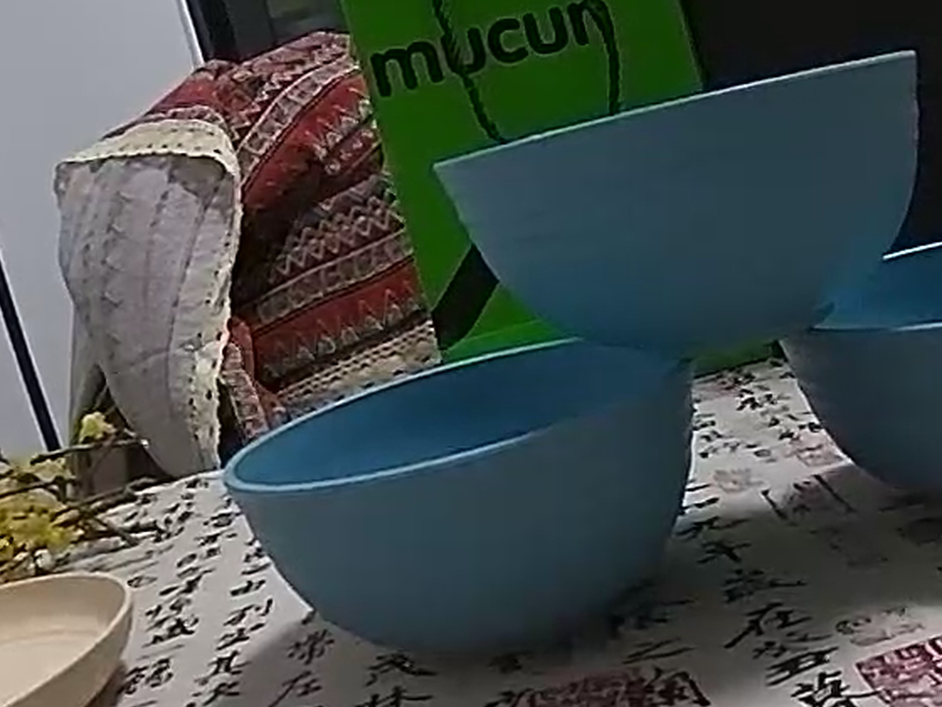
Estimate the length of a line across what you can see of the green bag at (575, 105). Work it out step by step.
Real span ≈ 17.2 cm
Endpoints: (383, 159), (699, 71)
Span in the image = √((699 − 383)² + (159 − 71)²) = 328 px
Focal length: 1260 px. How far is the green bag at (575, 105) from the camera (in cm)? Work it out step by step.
Depth = focal length × real span ÷ span in the image = 1260 × 17.2 ÷ 328 = 66.1 cm
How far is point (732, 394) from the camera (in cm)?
61.3
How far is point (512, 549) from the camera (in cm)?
33.7
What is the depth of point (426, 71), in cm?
61.8
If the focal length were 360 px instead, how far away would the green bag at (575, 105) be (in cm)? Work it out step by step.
Depth = focal length × real span ÷ span in the image = 360 × 17.2 ÷ 328 = 18.9 cm
